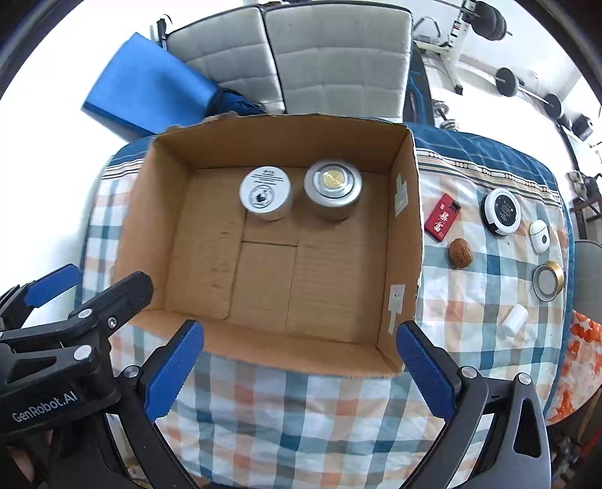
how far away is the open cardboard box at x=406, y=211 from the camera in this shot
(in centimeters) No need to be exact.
21 centimeters

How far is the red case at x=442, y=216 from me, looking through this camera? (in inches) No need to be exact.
11 inches

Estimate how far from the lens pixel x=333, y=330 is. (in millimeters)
268 millimeters

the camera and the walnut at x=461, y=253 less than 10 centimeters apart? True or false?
False

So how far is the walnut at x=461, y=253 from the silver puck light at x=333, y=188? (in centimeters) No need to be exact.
19 centimeters

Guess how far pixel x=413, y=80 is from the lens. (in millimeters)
909 millimeters

